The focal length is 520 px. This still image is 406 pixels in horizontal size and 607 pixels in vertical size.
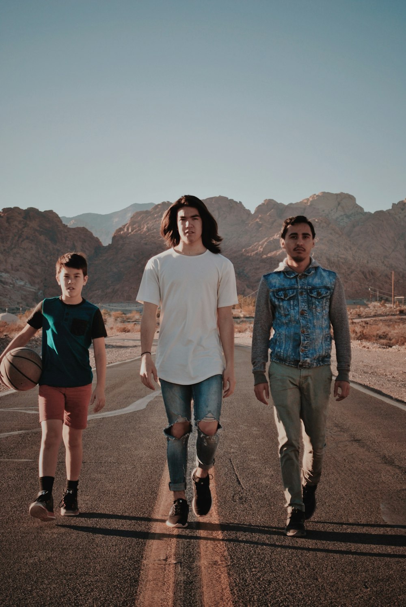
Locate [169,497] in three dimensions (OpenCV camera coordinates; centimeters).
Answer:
(-27, 155, 419)

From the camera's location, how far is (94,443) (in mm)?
5980

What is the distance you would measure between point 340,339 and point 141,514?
6.51ft

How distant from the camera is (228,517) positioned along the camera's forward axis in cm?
375

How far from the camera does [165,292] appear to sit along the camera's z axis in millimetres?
3844

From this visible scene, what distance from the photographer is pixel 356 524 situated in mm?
3621

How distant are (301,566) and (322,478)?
1817 millimetres

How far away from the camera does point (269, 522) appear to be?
367cm

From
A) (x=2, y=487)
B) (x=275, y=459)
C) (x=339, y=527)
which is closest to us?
(x=339, y=527)

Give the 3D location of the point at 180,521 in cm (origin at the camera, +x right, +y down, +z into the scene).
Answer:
(-15, 149, 358)

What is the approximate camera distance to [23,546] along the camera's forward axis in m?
3.24

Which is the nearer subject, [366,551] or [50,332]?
[366,551]

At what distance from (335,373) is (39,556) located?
11519mm

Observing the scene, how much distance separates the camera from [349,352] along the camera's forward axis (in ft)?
13.4

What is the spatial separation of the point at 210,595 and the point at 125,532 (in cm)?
97

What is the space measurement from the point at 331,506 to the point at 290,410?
842mm

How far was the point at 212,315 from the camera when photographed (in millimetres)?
3867

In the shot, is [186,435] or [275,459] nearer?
[186,435]

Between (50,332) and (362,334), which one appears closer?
(50,332)

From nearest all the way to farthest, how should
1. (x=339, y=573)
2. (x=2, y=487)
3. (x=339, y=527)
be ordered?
(x=339, y=573) → (x=339, y=527) → (x=2, y=487)

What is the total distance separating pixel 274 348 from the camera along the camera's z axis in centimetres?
399

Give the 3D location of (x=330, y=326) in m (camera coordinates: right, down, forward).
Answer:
(1.06, 0.19, 4.34)

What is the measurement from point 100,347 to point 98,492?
4.01 ft
